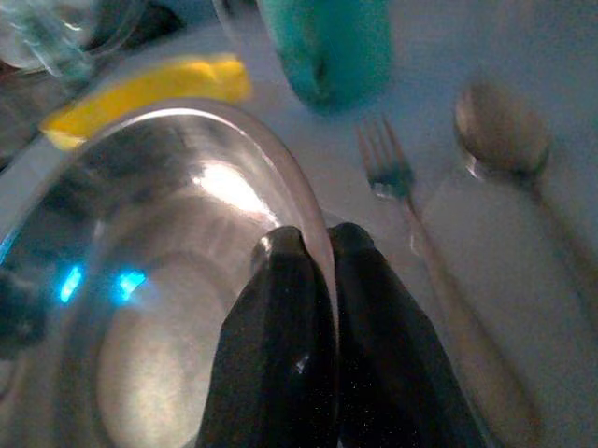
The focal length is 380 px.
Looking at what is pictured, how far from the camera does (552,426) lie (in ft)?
0.330

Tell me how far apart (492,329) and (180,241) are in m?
0.117

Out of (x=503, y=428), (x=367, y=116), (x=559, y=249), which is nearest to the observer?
(x=503, y=428)

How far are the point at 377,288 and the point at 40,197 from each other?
0.457 ft

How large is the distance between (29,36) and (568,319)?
0.777 metres

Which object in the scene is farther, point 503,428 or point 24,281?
point 24,281

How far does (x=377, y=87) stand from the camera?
0.236 meters

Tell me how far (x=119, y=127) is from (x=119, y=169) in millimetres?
20

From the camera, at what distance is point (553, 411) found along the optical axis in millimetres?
103

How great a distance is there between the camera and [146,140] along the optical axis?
13.8cm

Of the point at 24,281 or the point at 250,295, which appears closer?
the point at 250,295

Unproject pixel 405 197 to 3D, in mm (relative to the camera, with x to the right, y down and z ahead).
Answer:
(49, -10, 176)

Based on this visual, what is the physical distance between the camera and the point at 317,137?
0.789ft

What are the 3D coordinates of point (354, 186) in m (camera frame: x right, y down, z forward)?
(0.027, -0.017, 0.192)

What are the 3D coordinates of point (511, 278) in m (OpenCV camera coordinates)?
(0.075, 0.021, 0.135)

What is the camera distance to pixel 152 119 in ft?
0.428

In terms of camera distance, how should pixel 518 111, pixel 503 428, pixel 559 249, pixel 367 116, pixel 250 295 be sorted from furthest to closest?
pixel 367 116 → pixel 518 111 → pixel 559 249 → pixel 503 428 → pixel 250 295

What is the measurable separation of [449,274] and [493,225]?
3.0cm

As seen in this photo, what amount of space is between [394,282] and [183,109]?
0.293 feet

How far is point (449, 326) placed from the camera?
12.8 centimetres

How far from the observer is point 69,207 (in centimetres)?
15.3

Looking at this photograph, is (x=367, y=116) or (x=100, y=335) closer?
(x=100, y=335)

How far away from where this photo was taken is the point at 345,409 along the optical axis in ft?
0.206
